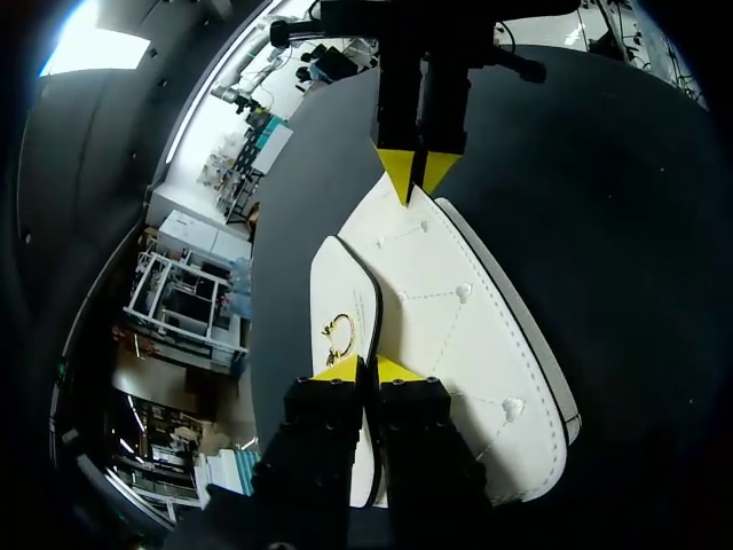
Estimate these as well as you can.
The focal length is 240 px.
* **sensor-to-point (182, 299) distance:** 9.4ft
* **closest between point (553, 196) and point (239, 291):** point (553, 196)
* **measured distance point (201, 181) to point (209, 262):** 7.0ft
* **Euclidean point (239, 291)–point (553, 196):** 11.2ft
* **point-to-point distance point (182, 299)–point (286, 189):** 11.2ft
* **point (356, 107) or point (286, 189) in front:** point (356, 107)
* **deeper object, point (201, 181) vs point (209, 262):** point (201, 181)
